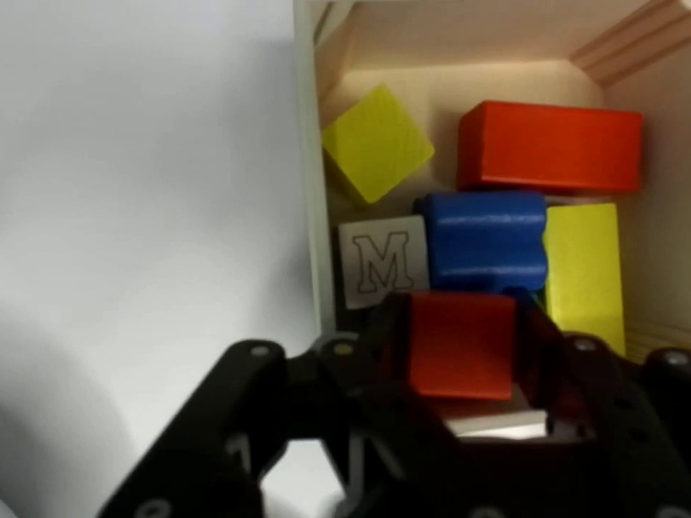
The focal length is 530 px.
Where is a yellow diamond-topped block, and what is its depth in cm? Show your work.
Position in the image: (377, 144)
Opposite edges: (332, 179), (411, 117)
Apparent size = sqrt((411 - 332)**2 + (179 - 117)**2) = 100 px
Real size ~ 3.6 cm
Depth = focal length * real size / apparent size = 530 * 3.6 / 100 = 19.1 cm
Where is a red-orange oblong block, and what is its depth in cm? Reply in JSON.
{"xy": [551, 147], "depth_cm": 19.0}
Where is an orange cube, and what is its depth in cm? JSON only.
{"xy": [462, 344], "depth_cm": 15.5}
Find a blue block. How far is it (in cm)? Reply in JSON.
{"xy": [486, 241], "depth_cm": 18.6}
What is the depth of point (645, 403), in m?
0.097
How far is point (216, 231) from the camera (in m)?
0.208
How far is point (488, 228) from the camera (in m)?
0.186
